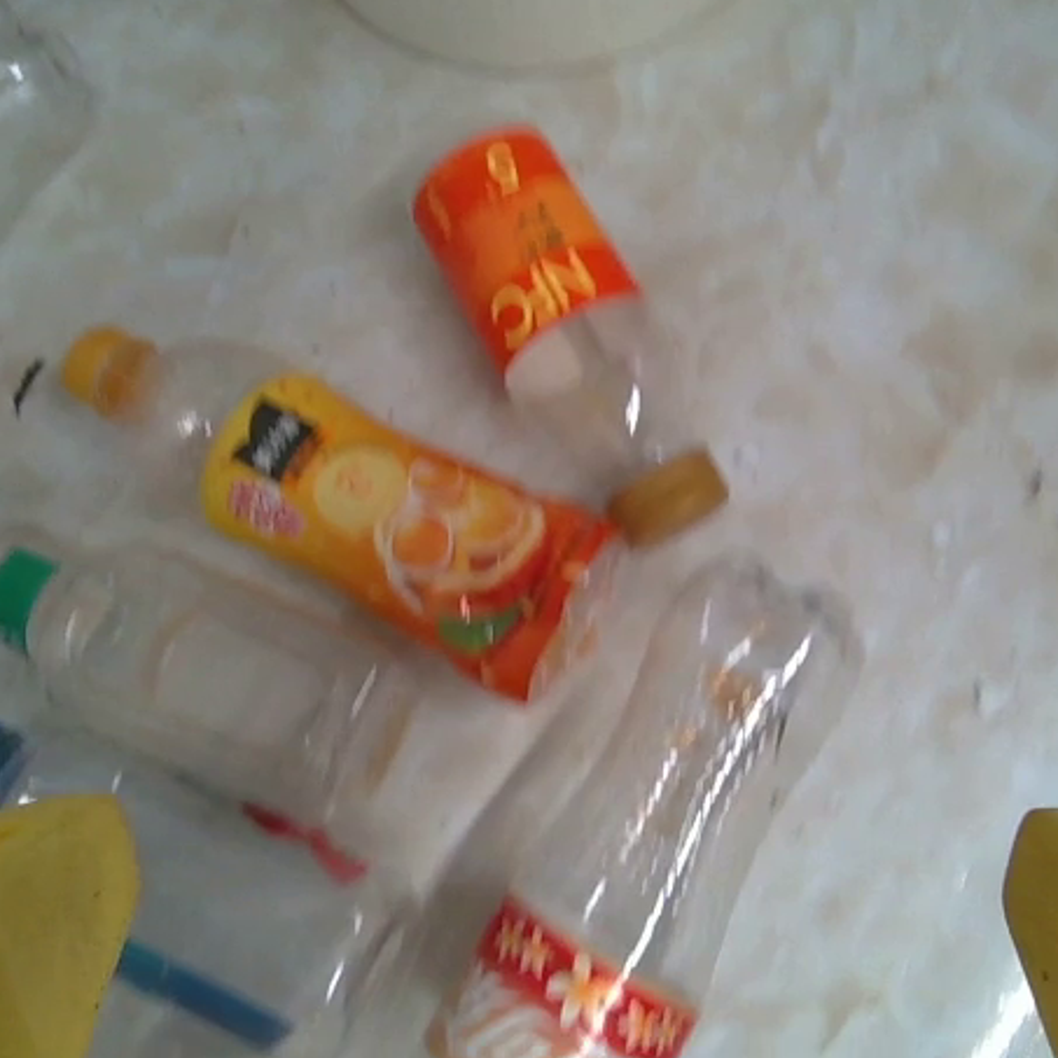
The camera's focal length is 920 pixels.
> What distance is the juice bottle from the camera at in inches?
10.7
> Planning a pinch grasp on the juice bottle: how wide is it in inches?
2.0
